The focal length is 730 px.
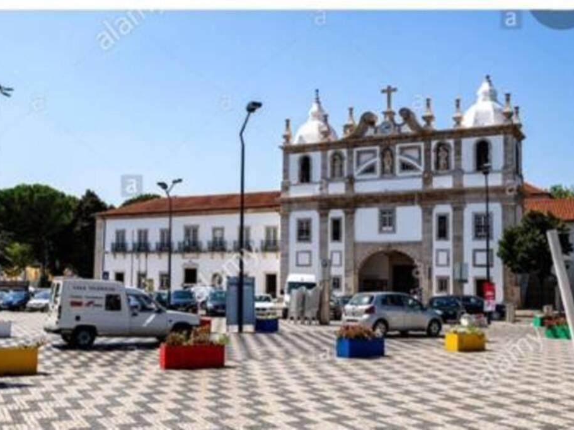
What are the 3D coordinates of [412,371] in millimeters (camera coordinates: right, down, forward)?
(2510, 3129, 14758)

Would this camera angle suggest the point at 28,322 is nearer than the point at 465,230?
Yes

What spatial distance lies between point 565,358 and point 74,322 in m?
12.0

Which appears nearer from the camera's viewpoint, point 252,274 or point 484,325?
point 484,325

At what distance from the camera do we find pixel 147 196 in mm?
79657

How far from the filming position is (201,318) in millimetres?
21403

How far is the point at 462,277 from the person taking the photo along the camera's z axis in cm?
3104

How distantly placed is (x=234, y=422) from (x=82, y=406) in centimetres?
237

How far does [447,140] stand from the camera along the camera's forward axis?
46814mm

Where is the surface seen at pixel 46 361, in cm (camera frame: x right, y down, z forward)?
(-514, 313, 1561)

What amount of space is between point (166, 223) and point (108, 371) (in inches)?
1738

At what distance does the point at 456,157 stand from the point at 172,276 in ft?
78.1

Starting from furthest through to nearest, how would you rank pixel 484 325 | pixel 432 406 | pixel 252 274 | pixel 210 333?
1. pixel 252 274
2. pixel 484 325
3. pixel 210 333
4. pixel 432 406

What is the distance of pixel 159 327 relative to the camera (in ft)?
64.0

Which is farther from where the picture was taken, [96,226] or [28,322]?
[96,226]

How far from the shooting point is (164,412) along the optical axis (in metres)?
9.92

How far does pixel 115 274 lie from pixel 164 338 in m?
42.2

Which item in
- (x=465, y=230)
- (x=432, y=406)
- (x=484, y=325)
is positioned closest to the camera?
(x=432, y=406)

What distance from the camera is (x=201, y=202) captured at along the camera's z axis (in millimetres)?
58279

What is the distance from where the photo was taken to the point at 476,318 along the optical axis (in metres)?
29.3

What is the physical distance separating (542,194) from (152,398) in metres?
49.5

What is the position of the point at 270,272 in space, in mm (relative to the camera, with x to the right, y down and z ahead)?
(-1191, 4166, 53394)

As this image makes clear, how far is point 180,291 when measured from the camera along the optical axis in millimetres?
39387
